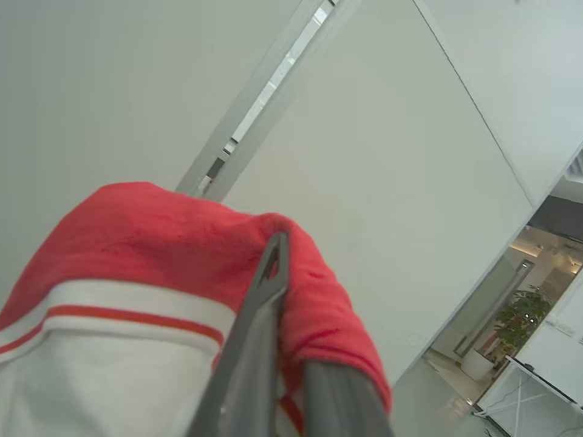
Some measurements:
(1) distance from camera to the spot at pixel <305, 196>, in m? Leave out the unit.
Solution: 0.683
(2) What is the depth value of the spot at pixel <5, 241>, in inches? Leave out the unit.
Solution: 18.6
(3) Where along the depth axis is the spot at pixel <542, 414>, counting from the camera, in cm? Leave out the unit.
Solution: 257.8
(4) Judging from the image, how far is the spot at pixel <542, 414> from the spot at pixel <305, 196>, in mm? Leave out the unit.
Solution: 3384
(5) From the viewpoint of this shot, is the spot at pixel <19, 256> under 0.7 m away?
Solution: yes
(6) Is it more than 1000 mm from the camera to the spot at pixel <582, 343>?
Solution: yes
